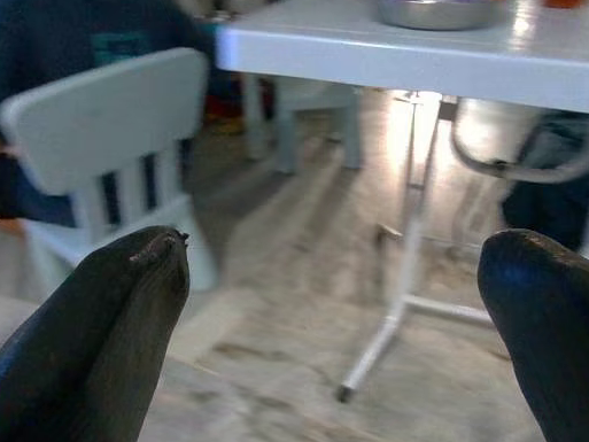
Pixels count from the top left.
1. So how far away from us is the spot at <186, 117> in this picture?
The depth is 0.93m.
2. Tell me how far it is between the spot at <144, 385> and the spot at <548, 260>.
roughly 0.07m
3. How far does the spot at <433, 74> lie from the point of view of this shot?
Approximately 0.42m.
4. distance camera the spot at <144, 385>
0.08m.
5. If I'm looking through this camera, how far away is the spot at <132, 202>?
I'd estimate 0.95m.
6. Along the viewing direction, how far away is the spot at <291, 421>?
I'd say 0.92m.
7. closer to camera: the spot at <548, 260> or the spot at <56, 261>?
The spot at <548, 260> is closest.
